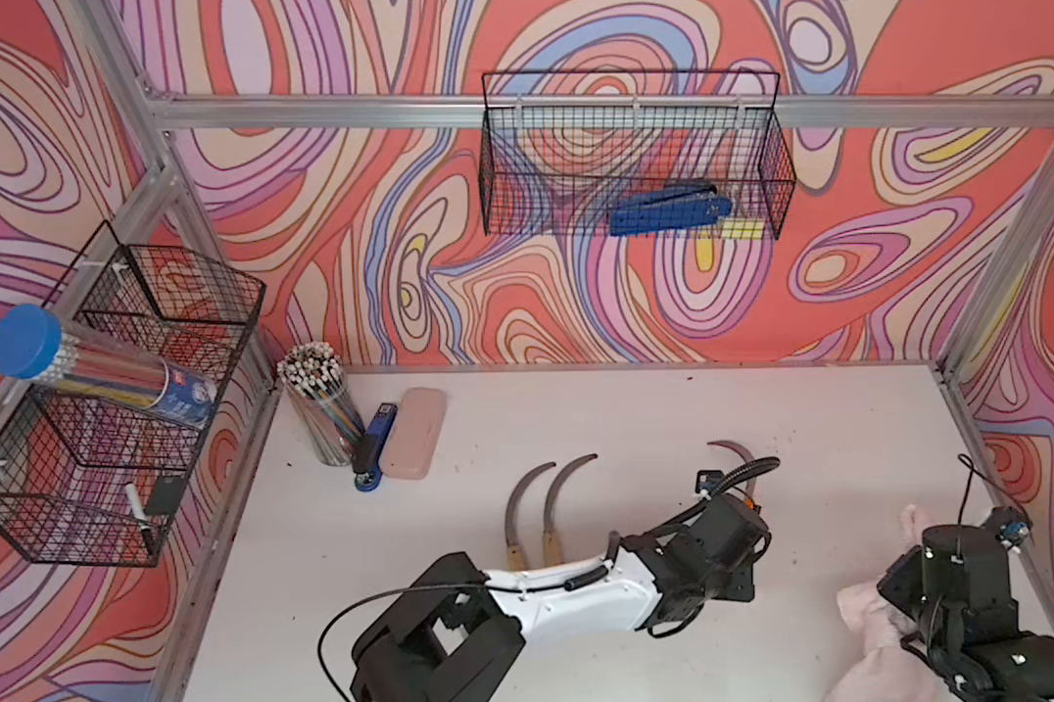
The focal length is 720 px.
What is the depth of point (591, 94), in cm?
91.9
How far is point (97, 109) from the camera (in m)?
0.840
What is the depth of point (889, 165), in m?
1.001
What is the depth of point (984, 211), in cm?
105.0
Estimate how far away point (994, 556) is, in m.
0.593
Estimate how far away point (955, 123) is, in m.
0.957
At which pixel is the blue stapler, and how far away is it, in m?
(366, 446), 1.075 m
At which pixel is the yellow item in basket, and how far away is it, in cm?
(734, 228), 86.0 cm
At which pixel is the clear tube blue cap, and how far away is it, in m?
(27, 340), 0.635 m
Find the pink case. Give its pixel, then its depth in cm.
(411, 450), 108.7 cm
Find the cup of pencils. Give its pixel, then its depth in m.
(312, 375), 0.966 m
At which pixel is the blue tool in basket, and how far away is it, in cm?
(703, 204), 87.5 cm
